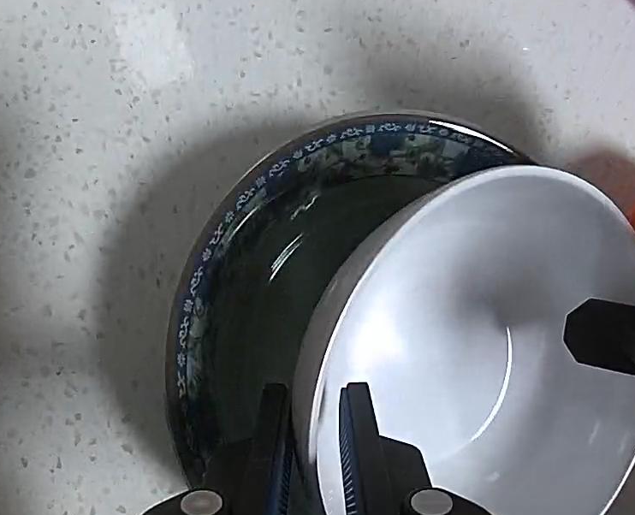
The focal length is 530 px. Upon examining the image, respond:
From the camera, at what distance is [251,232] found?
15.2cm

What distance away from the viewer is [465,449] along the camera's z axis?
0.534ft

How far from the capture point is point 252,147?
198 millimetres

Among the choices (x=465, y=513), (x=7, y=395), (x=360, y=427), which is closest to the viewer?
(x=465, y=513)

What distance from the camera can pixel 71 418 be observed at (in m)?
0.155

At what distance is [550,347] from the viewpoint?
0.532 ft

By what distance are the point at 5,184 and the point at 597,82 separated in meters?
0.312

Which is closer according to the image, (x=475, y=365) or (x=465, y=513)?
(x=465, y=513)

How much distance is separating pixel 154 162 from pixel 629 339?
6.62 inches

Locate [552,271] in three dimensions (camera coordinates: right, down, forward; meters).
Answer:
(0.076, 0.004, 0.158)

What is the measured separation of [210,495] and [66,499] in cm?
10.4

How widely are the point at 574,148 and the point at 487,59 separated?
0.066m

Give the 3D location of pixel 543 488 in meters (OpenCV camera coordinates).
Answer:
(0.074, 0.075, 0.149)

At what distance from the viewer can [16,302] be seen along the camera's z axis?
15.9 cm

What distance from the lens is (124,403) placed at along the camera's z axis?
0.162 meters

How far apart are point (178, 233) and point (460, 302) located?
3.91 inches

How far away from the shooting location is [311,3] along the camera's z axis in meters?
0.225

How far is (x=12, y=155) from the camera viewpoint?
6.72 inches

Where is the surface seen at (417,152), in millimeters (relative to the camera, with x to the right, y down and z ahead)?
(32, -34, 167)

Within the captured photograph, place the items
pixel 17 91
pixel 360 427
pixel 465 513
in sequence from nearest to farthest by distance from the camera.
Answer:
1. pixel 465 513
2. pixel 360 427
3. pixel 17 91

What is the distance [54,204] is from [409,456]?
0.148 m

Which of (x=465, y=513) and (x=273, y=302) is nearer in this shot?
(x=465, y=513)

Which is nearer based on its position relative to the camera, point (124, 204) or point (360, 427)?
point (360, 427)
